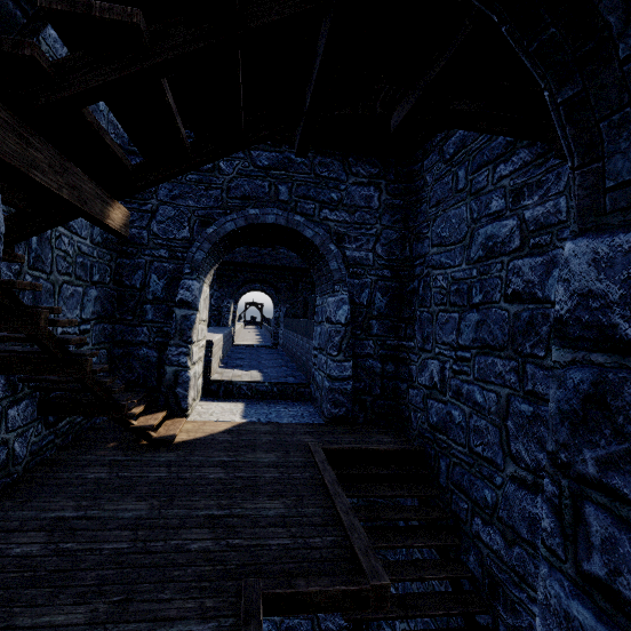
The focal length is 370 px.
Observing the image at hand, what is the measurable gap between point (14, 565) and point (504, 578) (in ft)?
17.1

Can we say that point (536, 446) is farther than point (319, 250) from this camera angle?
No

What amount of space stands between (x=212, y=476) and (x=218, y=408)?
11.7 feet

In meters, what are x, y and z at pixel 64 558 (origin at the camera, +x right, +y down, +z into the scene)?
(-2.16, 2.08, 3.10)

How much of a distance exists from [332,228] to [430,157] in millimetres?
2373

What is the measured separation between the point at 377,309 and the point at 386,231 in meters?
1.72

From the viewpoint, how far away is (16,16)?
1417mm

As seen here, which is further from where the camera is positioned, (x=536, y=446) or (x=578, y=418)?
(x=536, y=446)

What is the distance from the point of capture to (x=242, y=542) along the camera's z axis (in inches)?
139

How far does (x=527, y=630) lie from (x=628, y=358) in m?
4.28

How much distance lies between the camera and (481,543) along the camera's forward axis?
5032 millimetres

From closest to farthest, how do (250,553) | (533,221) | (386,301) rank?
(250,553) < (533,221) < (386,301)

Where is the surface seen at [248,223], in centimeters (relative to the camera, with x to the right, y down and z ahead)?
(-137, -189, 744)

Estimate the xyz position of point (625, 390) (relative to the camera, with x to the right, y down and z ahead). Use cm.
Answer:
(139, 33, 167)

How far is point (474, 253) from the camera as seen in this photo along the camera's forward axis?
18.5 feet

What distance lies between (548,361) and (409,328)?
3652 mm

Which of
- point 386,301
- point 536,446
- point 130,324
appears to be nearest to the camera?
point 536,446

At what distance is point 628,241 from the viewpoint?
1702 mm

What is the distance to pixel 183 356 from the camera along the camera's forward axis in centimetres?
708

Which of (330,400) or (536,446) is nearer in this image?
(536,446)

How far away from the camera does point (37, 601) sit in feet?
8.64

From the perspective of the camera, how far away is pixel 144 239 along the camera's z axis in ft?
23.6

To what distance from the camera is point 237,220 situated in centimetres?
740
